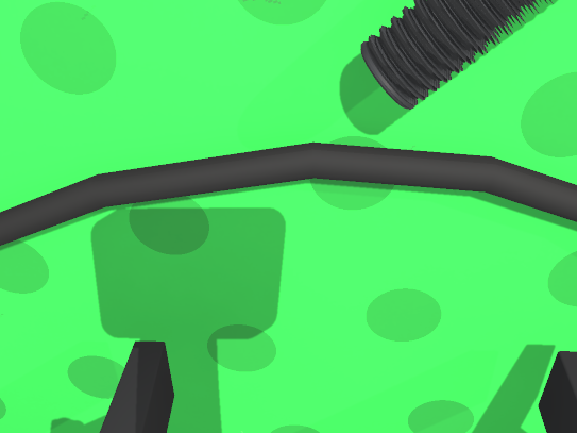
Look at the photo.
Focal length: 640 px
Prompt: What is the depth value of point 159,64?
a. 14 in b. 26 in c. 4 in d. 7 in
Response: c

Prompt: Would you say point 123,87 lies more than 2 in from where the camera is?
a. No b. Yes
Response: b

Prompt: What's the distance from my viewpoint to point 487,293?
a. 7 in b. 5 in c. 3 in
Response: b

